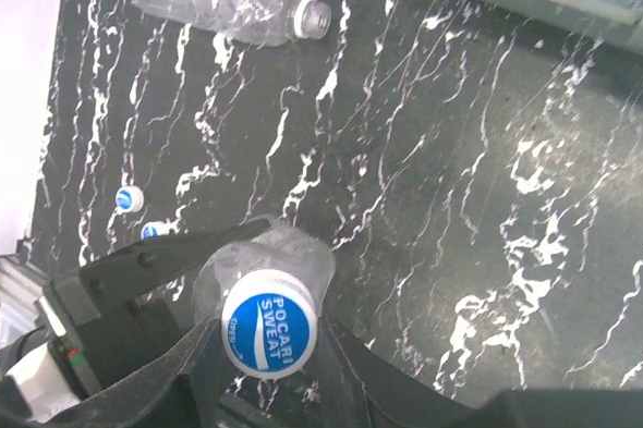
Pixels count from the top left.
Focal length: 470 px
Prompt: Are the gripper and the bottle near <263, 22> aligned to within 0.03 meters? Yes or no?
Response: no

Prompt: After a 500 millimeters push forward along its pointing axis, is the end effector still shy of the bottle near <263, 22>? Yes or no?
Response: no

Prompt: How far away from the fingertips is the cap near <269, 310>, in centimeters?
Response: 1.2 centimeters

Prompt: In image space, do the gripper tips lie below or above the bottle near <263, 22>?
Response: below

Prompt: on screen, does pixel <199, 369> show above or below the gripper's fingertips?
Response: below

